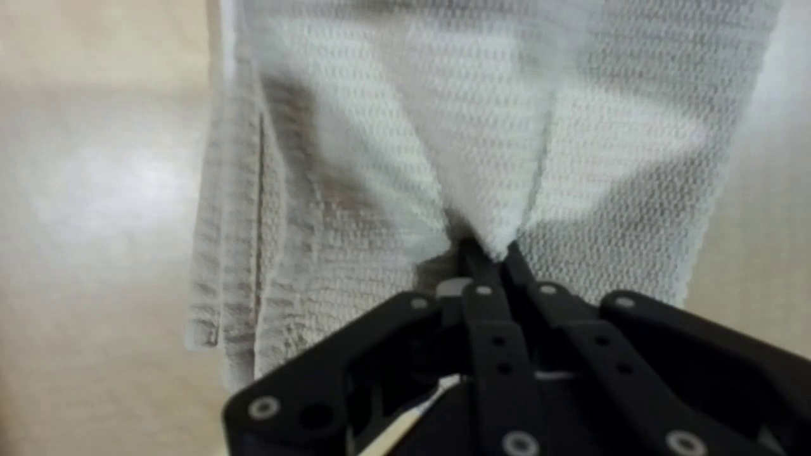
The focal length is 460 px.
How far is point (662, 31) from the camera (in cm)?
14.6
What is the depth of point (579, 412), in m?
0.087
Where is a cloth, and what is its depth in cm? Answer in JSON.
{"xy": [474, 126], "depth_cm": 14.2}
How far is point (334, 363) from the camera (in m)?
0.098
